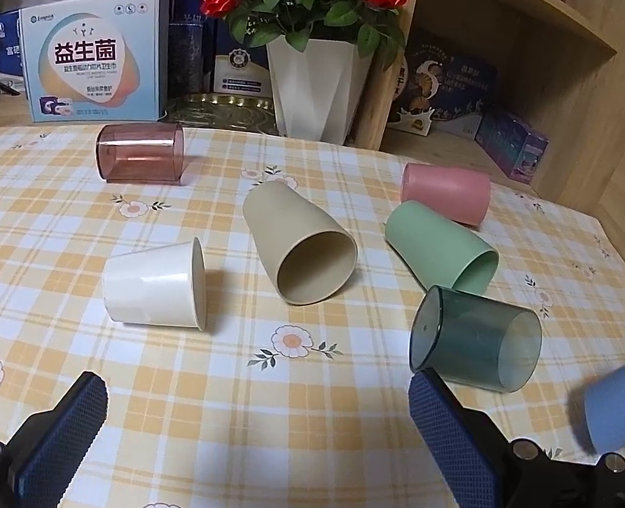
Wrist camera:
### Let me know the depth of the rose vase. Report lengths in centimeters.
50.7

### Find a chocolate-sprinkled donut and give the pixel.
Not in the image.

### Find the checked tablecloth and give the pixel.
[198, 439]

